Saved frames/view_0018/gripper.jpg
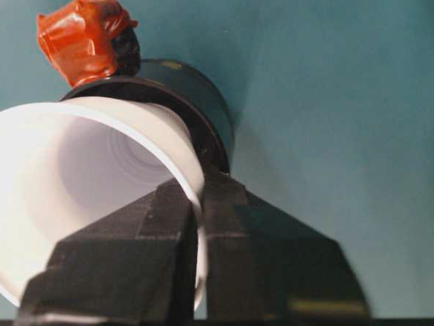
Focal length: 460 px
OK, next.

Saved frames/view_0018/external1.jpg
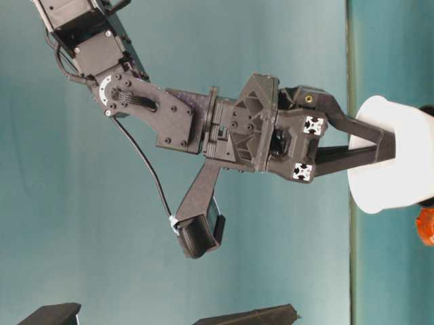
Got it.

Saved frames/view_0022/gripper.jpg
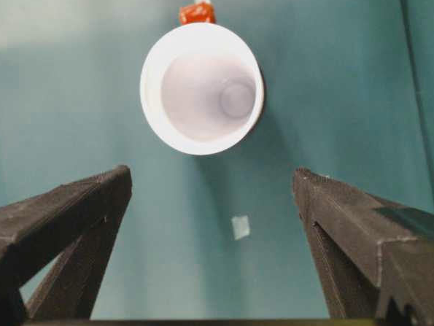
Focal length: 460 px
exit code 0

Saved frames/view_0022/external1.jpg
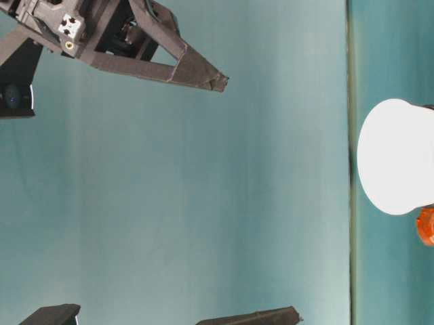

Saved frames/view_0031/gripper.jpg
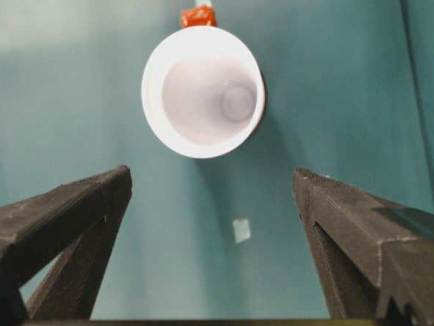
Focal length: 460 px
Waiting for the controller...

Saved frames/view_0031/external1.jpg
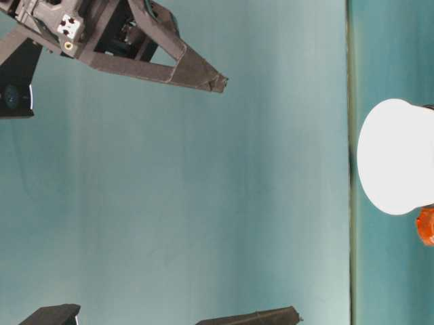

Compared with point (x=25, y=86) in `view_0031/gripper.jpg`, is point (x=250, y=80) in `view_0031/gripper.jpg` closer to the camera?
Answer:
yes
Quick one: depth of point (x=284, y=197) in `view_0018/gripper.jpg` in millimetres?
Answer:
227
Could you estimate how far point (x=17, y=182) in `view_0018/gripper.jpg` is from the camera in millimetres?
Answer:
140
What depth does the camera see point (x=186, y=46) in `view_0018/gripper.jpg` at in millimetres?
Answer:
205
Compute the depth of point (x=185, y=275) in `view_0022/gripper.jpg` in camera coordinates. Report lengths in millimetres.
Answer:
360
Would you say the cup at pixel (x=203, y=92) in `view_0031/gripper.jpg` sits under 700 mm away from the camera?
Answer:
yes
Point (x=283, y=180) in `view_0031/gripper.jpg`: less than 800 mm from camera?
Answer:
yes
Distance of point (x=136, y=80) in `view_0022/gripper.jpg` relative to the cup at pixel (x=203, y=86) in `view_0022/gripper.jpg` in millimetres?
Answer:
71
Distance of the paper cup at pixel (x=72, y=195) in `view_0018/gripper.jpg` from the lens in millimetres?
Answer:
159
